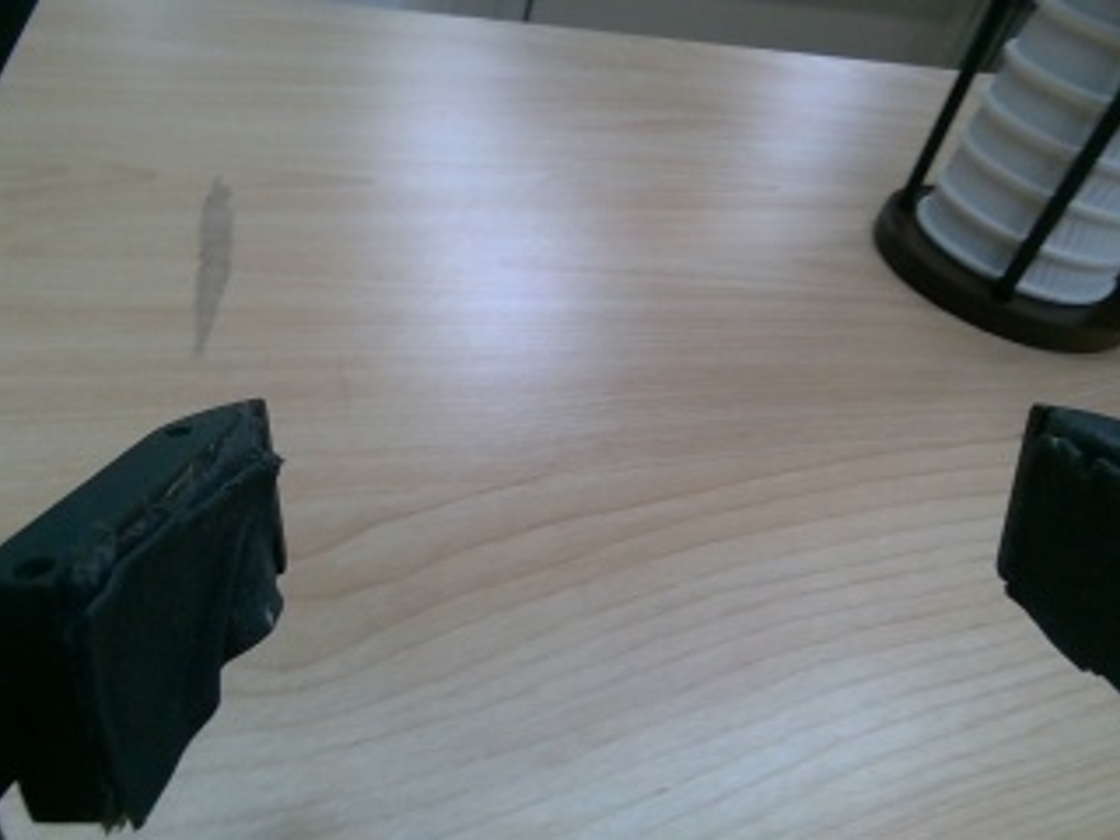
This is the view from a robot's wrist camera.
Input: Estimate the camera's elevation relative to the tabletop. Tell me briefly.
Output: The camera is at 136 millimeters.
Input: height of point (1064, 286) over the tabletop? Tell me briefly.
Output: Its height is 19 millimeters.
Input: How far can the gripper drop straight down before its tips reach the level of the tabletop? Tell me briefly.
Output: The tips are 57 millimeters up.
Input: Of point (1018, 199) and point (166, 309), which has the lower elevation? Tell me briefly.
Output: Point (166, 309) is lower.
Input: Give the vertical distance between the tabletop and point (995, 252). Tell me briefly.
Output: Its height is 22 millimeters.
